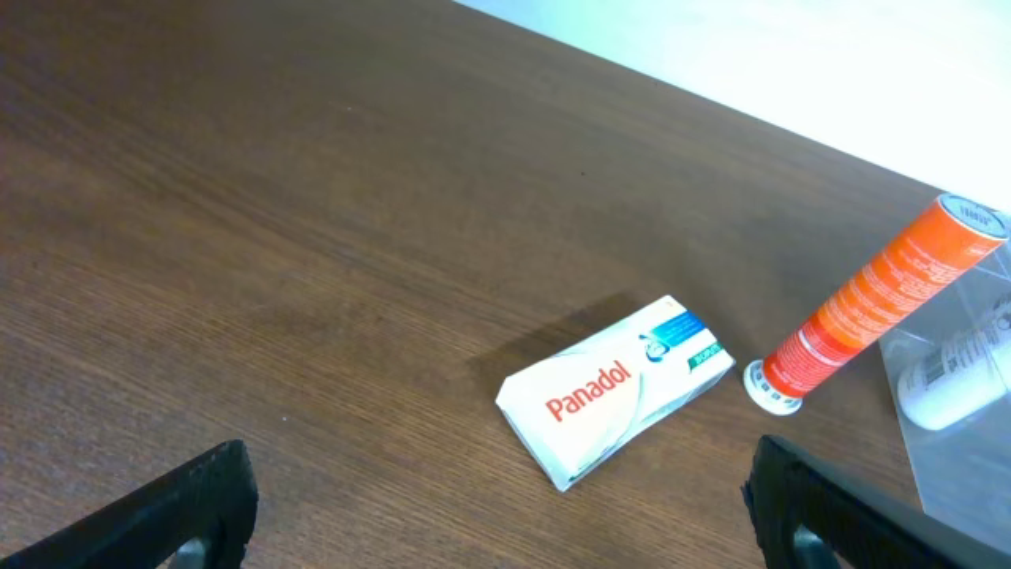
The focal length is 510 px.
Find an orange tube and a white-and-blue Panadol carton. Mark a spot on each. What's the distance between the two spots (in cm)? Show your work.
Orange tube: at (956, 231), depth ~ 19.7 cm
White-and-blue Panadol carton: at (585, 400), depth ~ 23.1 cm
Gap across the image ~ 15.7 cm
Depth gap = 23.1 - 19.7 = 3.4 cm
Straight-line distance = sqrt(gap across the image**2 + depth gap**2) = sqrt(15.7**2 + 3.4**2) = 16.1 cm
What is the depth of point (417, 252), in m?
0.31
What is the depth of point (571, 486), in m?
0.23
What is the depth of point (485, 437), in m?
0.24
